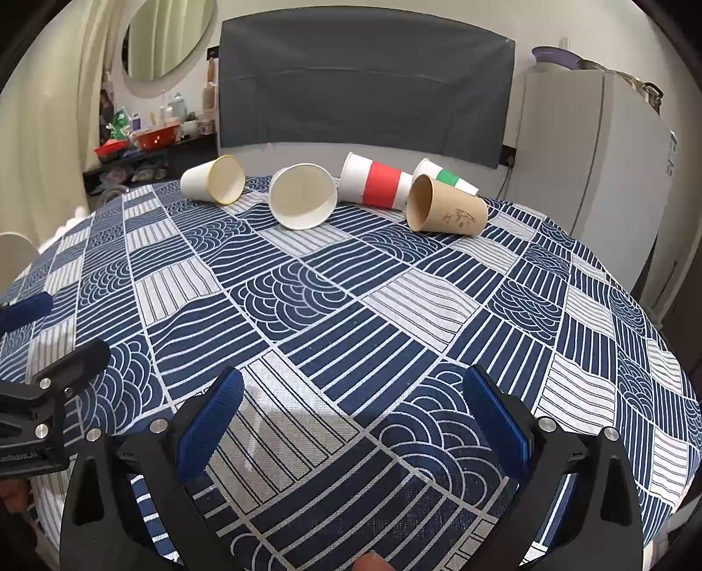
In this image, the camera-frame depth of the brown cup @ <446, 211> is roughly 27.4 cm.
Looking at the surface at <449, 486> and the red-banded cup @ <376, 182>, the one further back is the red-banded cup @ <376, 182>.
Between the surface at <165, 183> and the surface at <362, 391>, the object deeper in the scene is the surface at <165, 183>.
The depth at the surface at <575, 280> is 25.8 cm.
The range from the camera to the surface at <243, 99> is 81.1 cm.
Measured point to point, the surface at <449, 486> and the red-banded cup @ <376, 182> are 32.8 cm apart.
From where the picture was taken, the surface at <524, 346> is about 17.2 cm away.
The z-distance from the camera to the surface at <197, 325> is 16.7 cm.
